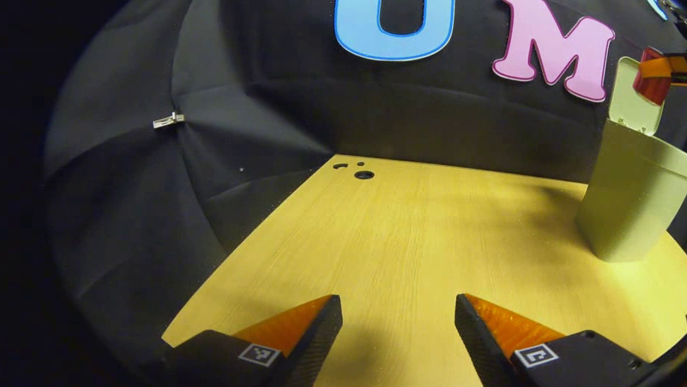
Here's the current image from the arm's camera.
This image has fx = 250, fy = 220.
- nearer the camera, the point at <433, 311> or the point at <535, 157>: the point at <433, 311>
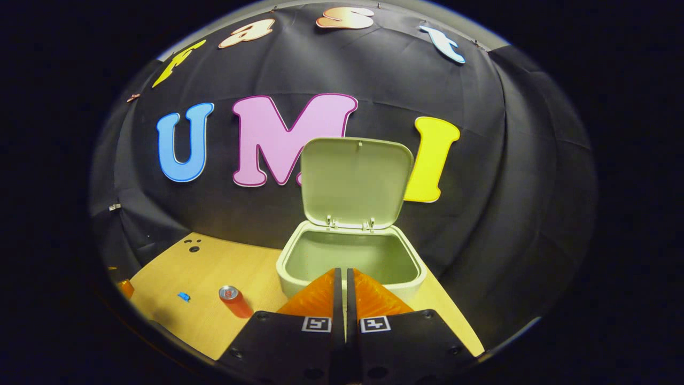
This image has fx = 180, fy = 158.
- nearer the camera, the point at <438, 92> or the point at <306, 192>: the point at <306, 192>
